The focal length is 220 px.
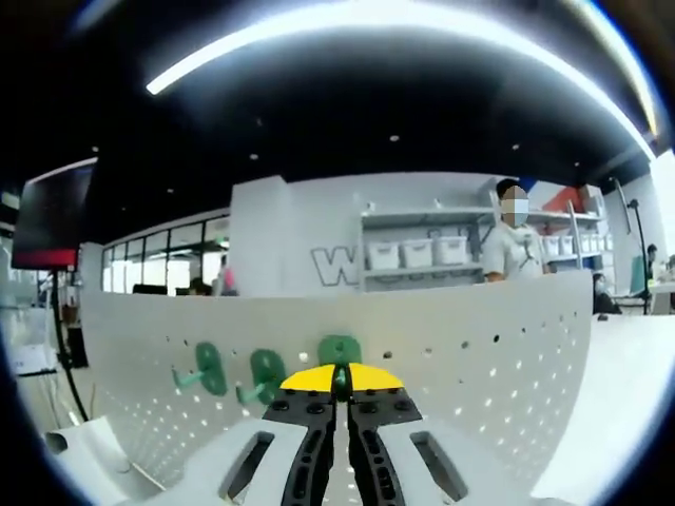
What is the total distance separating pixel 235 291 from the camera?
246.8cm

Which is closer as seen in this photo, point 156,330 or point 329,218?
point 156,330

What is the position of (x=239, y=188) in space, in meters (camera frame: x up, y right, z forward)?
(0.992, -1.387, 2.715)

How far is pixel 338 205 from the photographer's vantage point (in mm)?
2741

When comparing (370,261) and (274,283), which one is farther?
(274,283)

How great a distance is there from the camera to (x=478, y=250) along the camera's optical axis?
8.230 ft

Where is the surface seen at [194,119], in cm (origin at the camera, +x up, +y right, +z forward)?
(146.3, -152.2, 158.9)

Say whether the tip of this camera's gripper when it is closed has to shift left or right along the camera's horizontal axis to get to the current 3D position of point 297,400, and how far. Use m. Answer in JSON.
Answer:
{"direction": "left", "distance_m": 0.027}

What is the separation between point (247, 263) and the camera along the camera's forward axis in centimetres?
255.1

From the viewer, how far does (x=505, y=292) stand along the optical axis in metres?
0.123

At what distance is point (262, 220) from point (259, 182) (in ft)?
1.843

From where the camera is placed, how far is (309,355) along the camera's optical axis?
0.130 m

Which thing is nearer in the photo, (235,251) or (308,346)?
(308,346)

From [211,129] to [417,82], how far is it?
2.120 m

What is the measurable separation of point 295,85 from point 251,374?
216.9cm

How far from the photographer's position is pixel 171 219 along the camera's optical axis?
345.4 cm

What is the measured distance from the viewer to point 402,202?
2.625m

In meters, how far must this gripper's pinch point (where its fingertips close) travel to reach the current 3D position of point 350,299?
0.033

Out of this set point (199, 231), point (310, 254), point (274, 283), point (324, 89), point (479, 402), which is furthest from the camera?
point (199, 231)

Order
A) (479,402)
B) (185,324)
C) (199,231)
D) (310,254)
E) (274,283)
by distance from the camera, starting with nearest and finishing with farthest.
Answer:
(479,402)
(185,324)
(274,283)
(310,254)
(199,231)

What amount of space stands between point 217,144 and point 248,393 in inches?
108.25

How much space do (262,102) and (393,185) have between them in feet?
6.046

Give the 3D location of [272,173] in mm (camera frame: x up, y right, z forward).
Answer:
(1177, -928, 2748)

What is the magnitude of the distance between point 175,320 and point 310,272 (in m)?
2.545

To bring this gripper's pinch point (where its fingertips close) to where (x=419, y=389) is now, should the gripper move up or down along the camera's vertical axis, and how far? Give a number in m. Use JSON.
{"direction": "down", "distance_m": 0.028}

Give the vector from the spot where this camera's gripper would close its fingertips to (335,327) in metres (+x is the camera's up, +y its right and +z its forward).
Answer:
(0.015, -0.015, 0.003)

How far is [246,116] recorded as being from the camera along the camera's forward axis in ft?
5.763
